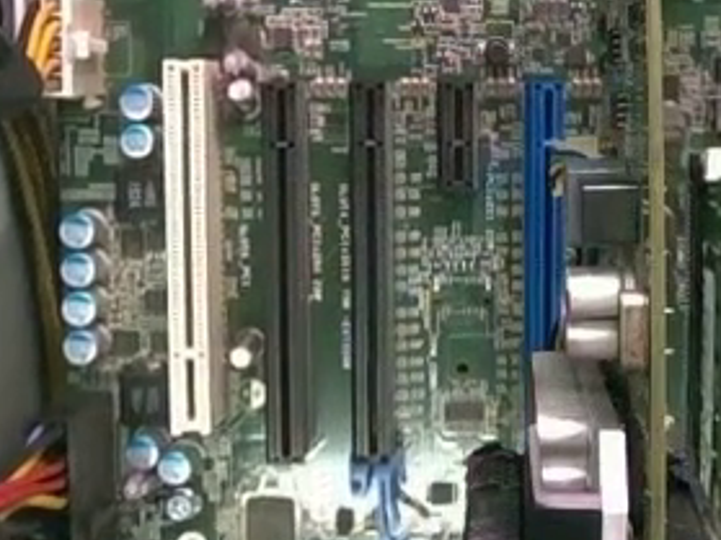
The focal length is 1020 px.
| the point at (355,396) depth (from camera) (centimetres) | 25.2 |
| spatial distance the point at (675,399) to the point at (355,396) (centimetres) | 7.7 |
| the point at (399,37) distance to camera (centimetres) | 23.9 |
| viewer distance to the point at (675,399) (centimetres) | 24.2 |
| the point at (45,58) depth value (centimetres) | 22.1 |
| camera depth of the point at (376,282) (centimetres) | 24.6 |
| the point at (357,251) distance to camera (centimetres) | 24.7 |
